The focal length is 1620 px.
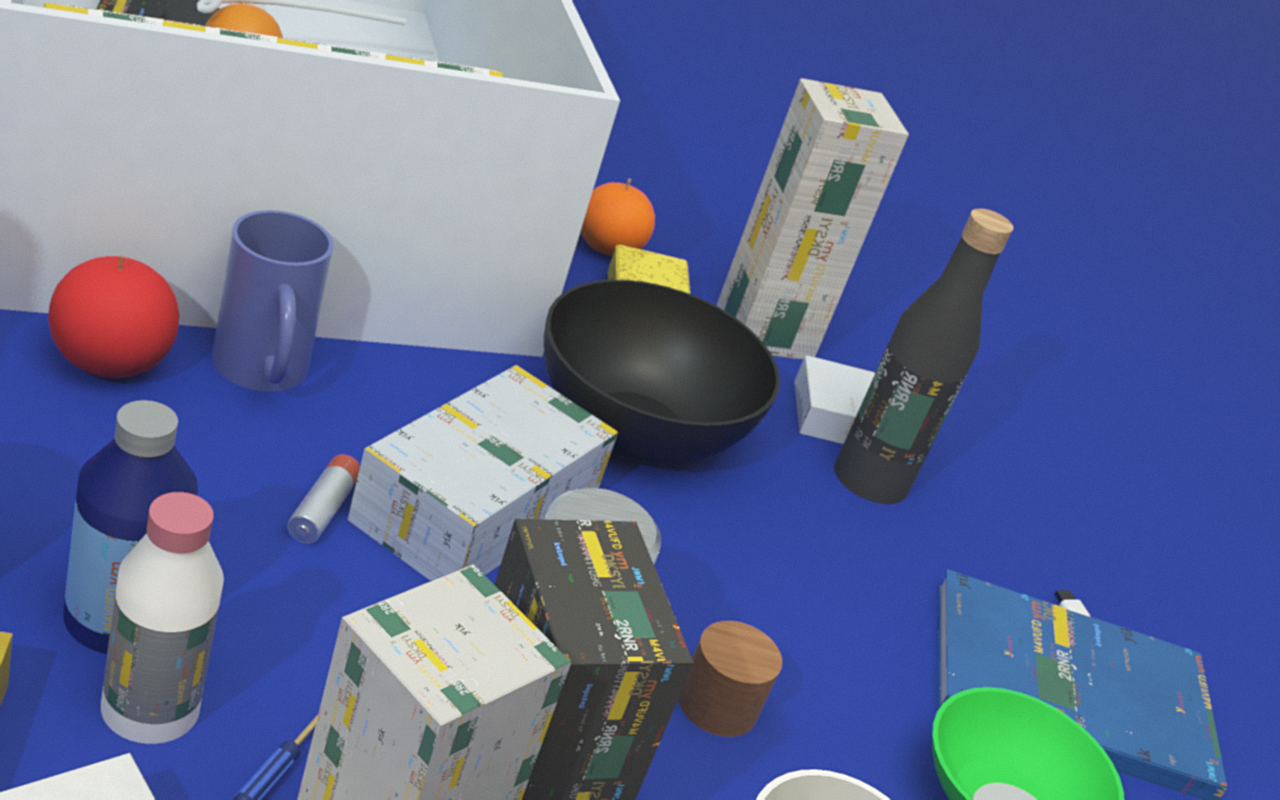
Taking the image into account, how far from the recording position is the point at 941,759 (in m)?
0.95

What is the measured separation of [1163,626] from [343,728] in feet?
2.30

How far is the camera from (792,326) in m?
1.31

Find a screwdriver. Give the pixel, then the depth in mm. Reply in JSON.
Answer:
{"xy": [274, 768], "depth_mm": 840}

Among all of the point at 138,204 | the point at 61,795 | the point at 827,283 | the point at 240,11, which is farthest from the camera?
the point at 240,11

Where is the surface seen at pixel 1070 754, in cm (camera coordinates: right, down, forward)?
(26.7, 22.0, 100.4)

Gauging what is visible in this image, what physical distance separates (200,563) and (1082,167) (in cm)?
132.8

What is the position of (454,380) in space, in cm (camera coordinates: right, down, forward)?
(-13.5, -1.4, 117.8)

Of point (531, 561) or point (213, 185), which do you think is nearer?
point (531, 561)

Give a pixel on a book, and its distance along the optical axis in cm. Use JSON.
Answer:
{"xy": [1086, 680], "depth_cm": 108.0}

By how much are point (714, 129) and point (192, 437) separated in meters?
0.77

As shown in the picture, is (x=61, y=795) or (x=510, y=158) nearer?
(x=61, y=795)

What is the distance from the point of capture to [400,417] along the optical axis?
1125 millimetres

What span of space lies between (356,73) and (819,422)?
1.440 feet

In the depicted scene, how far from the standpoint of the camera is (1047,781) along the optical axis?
1.00 meters

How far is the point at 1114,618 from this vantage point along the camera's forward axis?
1172 millimetres

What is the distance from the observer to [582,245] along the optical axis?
138.8 cm

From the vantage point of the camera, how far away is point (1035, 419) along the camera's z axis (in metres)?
1.37

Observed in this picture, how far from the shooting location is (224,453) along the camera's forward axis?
41.07 inches
